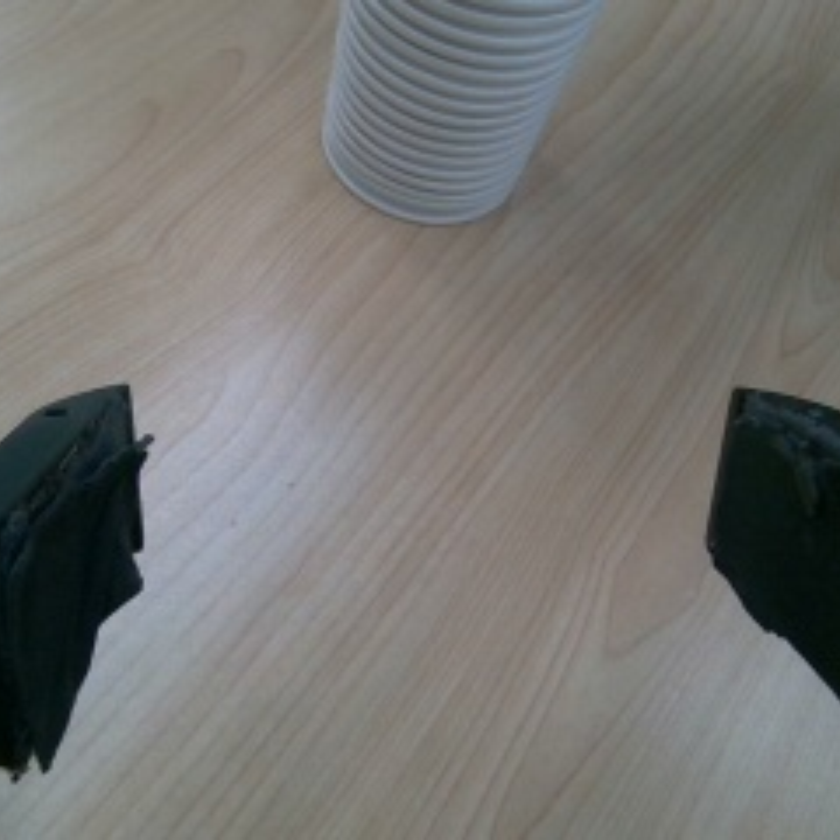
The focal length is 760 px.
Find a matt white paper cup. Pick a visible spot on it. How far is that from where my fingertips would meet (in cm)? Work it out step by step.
Where the fingertips would meet: pixel (418, 434), depth ~ 11.2 cm
Matt white paper cup: pixel (449, 75), depth ~ 20.8 cm
Forward = object depth - fingertip depth = 20.8 - 11.2 = 9.6 cm
Right of the fingertips ~ 1.7 cm
Down from the fingertips ~ -9.7 cm
Distance = sqrt(forward**2 + right**2 + down**2) = sqrt(9.6**2 + 1.7**2 + (-9.7)**2) = 13.8 cm
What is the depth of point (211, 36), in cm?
28.3
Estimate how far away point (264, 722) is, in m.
0.18
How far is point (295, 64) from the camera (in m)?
0.28
